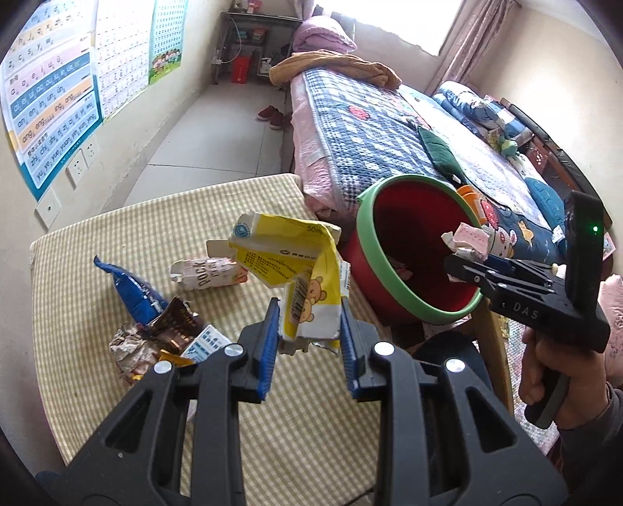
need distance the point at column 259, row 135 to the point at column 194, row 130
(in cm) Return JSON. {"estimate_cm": 41.1}
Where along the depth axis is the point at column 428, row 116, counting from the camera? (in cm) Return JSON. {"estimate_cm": 109.0}
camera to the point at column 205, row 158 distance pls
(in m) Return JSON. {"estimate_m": 1.091}
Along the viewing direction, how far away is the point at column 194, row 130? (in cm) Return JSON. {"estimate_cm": 120.9}
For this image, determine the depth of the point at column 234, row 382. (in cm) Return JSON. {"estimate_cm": 6.5}
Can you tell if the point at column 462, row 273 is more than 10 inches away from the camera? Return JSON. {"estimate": false}
